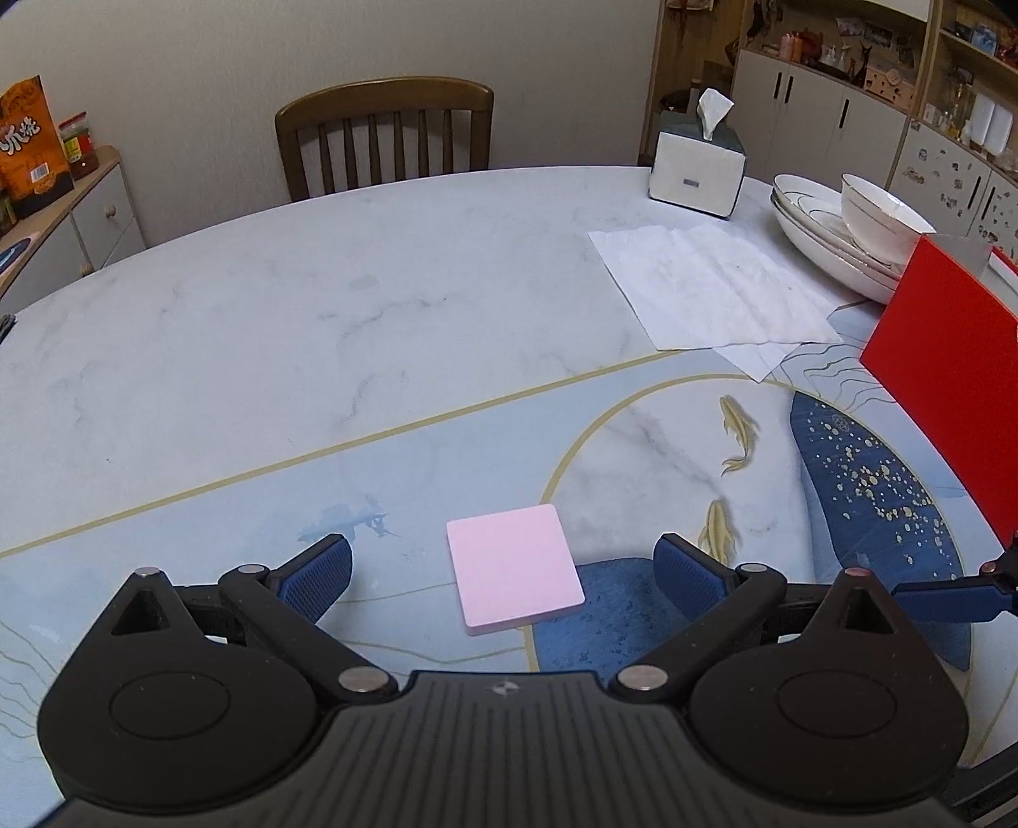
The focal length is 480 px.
**Question:** Determine whether the pink block is narrower than 7 cm.
**Answer:** yep

**Question:** Which of the tissue box at (698,174) or the pink block is the shorter distance from the camera?
**Answer:** pink block

**Question:** Measure the straight-line distance from the tissue box at (698,174) to the white bowl at (882,222). I need it in cm. Leave out the unit.
**Answer:** 17.9

